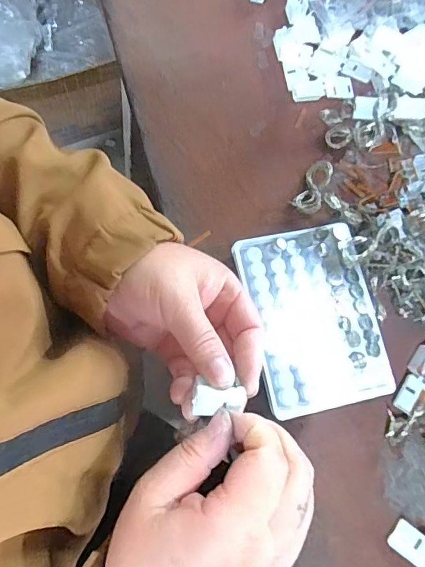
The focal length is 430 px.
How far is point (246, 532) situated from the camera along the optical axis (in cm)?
19.5

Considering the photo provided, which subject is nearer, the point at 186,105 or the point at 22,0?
the point at 186,105

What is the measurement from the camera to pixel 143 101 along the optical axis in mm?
356

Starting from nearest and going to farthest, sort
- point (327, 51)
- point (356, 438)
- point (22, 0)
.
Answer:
point (356, 438), point (327, 51), point (22, 0)

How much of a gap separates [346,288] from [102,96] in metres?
0.765

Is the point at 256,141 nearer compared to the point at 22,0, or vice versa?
the point at 256,141

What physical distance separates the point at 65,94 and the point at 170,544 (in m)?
0.860

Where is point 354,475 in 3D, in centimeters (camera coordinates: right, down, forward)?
(10.1, 13.6, 33.8)

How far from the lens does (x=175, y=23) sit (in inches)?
14.85

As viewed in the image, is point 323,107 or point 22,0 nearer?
point 323,107

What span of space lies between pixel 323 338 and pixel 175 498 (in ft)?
0.544

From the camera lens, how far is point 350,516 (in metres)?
0.335

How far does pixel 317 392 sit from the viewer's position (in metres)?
0.326

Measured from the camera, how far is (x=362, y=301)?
33.9 cm

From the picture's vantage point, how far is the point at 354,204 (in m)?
0.367

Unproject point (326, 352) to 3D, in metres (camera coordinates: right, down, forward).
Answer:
(0.083, 0.049, 0.333)

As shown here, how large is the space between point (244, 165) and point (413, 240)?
14.7 centimetres

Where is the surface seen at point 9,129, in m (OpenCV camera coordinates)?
(-0.143, -0.109, 0.278)

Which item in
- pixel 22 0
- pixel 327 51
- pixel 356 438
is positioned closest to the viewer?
pixel 356 438

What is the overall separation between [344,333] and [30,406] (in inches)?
9.14

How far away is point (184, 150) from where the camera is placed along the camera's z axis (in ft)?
1.180

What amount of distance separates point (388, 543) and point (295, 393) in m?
0.119

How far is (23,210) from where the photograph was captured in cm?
25.4
